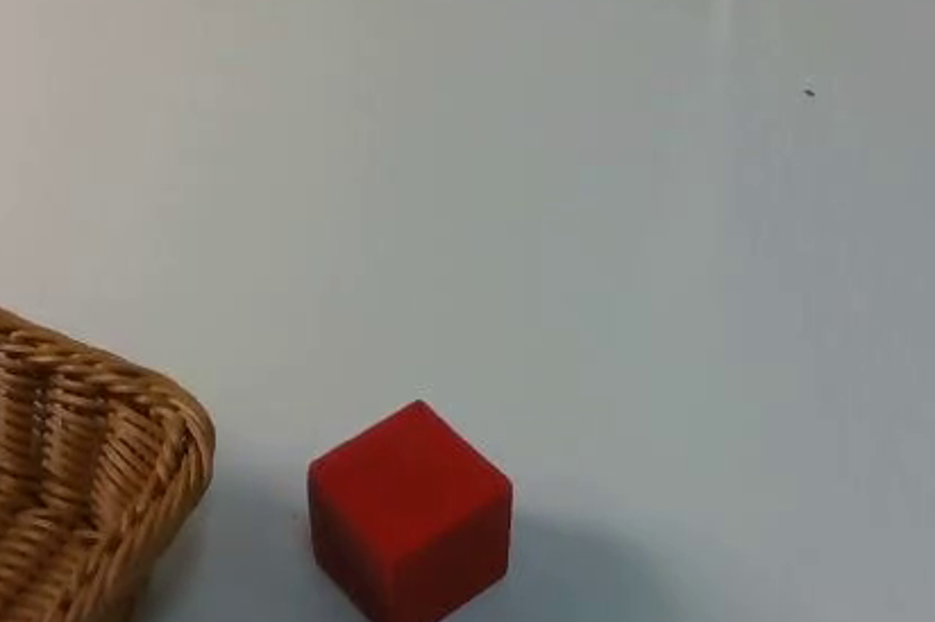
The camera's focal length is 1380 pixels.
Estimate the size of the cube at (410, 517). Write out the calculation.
Actual size ≈ 7.0 cm
Edges: (354, 438), (470, 600)
Size in the image = √((470 - 354)² + (600 - 438)²) = 199 px
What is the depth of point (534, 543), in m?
0.500
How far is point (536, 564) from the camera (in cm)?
49.4
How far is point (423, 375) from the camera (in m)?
0.556
